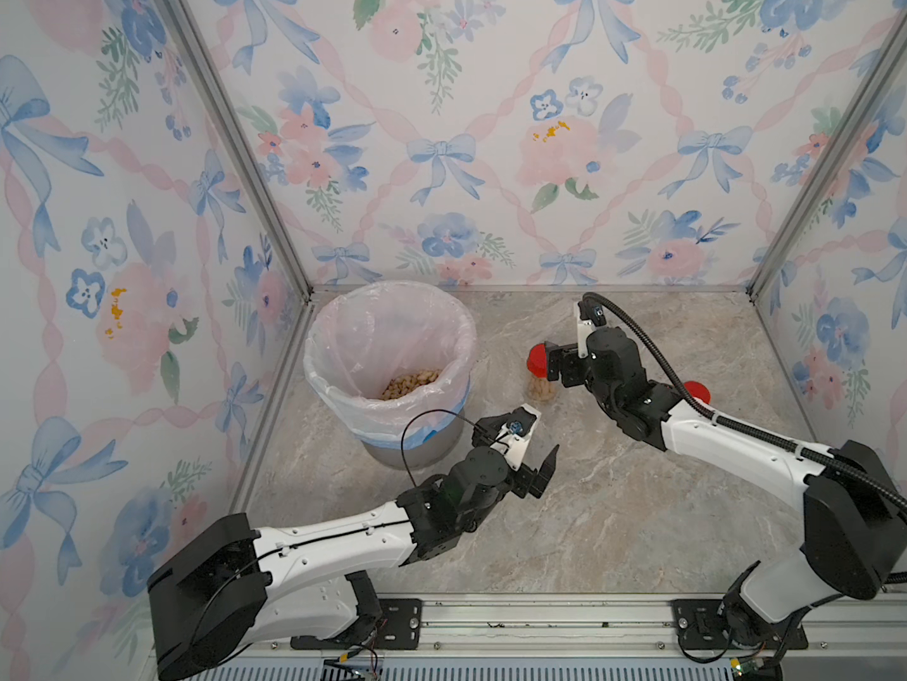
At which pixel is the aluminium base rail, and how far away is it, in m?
(506, 644), 0.748 m
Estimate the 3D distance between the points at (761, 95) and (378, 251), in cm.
88.1
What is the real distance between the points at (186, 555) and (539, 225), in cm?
91.2
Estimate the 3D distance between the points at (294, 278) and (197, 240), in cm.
36.6
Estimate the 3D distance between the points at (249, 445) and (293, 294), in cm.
41.5
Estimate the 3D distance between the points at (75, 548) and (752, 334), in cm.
130.2
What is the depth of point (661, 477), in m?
0.92
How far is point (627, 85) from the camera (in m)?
0.88
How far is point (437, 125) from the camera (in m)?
0.94
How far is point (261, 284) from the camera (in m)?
1.07
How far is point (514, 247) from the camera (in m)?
1.18
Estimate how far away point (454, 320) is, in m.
0.81
